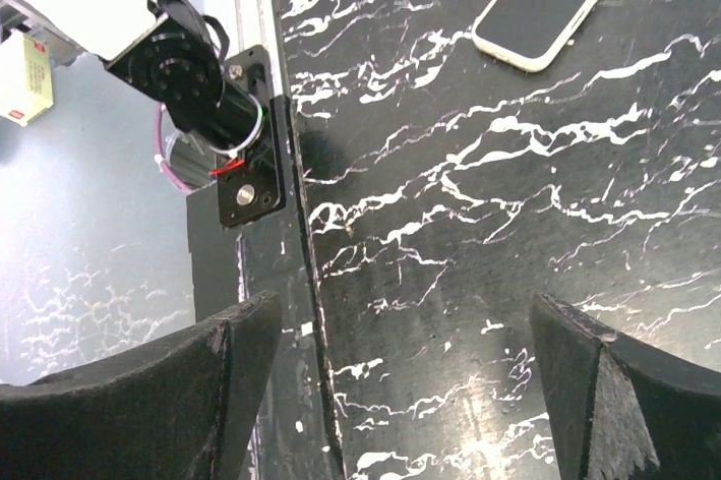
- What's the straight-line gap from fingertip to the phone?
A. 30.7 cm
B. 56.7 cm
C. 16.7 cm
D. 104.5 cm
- A
